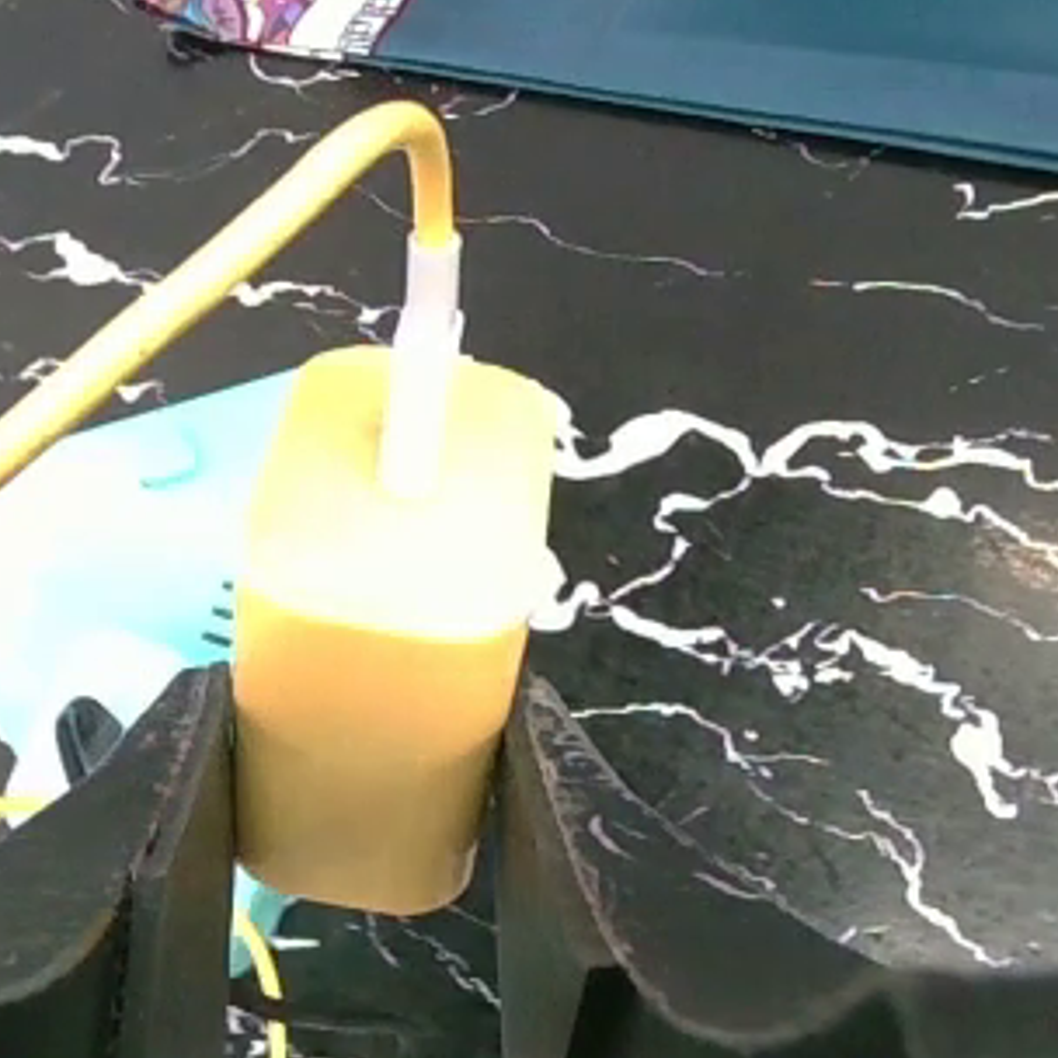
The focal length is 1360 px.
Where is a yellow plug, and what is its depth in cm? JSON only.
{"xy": [384, 600], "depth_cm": 11.6}
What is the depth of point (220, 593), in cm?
30.9
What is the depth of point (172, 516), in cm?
31.7
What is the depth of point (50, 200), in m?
0.428
